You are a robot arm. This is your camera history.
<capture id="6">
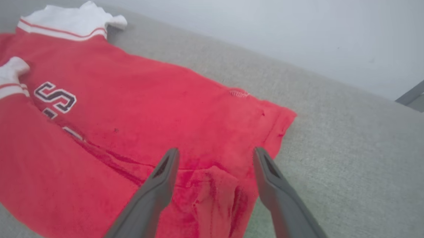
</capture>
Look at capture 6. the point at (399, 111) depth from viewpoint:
9.4 inches
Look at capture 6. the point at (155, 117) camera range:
8.2 inches
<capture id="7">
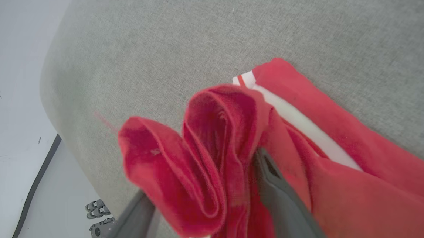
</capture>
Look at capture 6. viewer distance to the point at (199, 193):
5.7 inches
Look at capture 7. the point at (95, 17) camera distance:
11.6 inches
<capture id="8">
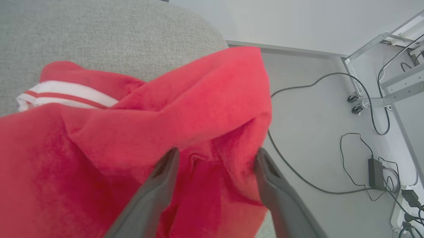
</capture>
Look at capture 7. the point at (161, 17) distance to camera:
8.7 inches
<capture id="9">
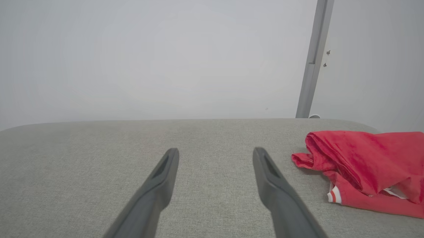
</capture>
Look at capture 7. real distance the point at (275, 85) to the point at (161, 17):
6.8 inches
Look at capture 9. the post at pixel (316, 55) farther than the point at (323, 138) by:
13.5 inches
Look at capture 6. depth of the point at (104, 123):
7.9 inches
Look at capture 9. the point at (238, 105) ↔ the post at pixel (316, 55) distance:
12.3 inches
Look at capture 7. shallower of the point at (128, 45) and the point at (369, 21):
The point at (369, 21)
